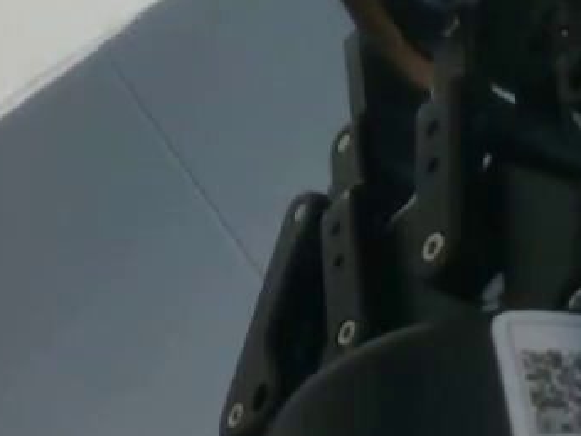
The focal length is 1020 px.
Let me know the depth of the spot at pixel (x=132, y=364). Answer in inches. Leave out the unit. 49.6
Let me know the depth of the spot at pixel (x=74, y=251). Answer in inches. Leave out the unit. 49.4
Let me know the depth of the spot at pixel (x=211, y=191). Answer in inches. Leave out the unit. 50.9
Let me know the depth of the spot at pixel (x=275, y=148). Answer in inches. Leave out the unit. 51.6
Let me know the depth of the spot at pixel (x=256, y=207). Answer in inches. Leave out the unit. 51.3
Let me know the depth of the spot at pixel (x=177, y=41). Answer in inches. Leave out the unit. 51.3
